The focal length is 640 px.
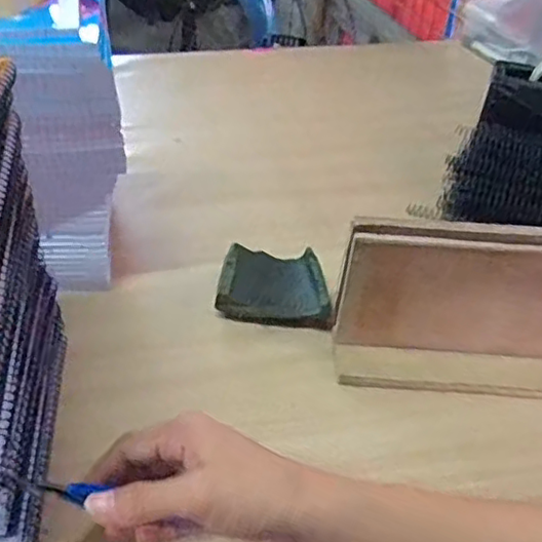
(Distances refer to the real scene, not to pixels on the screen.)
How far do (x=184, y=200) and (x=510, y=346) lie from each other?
1.142ft

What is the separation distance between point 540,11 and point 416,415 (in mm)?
793

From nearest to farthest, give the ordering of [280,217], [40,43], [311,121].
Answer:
[40,43]
[280,217]
[311,121]

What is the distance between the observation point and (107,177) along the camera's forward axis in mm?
490

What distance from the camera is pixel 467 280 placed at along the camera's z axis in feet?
1.548

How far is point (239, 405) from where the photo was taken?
46.8cm

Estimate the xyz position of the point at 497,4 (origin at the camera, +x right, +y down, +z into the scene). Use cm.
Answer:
(36.1, -42.8, 108.0)

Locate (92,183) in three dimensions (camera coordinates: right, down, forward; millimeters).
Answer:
(-139, -68, 491)

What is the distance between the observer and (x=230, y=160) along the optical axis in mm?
746

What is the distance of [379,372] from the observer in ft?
1.623

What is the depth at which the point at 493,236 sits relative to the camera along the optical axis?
1.542 feet

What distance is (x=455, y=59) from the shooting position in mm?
1115

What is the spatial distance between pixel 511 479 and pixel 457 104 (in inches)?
25.33

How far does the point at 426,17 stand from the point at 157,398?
5.156ft

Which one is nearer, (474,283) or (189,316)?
(474,283)

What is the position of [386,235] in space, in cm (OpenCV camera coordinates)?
(8.0, -2.5, 45.9)

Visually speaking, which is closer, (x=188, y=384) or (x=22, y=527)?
(x=22, y=527)

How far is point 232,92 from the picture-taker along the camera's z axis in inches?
34.78

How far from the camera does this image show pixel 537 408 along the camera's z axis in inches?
19.47

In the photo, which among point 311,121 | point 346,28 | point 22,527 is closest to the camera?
point 22,527

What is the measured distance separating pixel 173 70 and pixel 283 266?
0.495 meters

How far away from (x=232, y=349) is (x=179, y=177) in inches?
10.46

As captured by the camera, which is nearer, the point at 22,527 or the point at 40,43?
the point at 22,527
